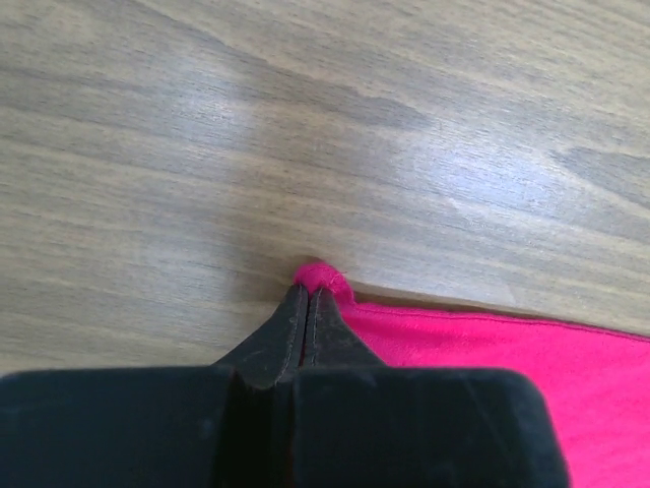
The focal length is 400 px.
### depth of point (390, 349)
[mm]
166 mm

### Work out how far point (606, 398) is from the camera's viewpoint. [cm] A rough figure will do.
19 cm

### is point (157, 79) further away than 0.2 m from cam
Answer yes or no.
no

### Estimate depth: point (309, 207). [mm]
141 mm

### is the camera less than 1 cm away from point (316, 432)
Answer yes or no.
no

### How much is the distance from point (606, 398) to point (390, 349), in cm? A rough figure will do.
11 cm

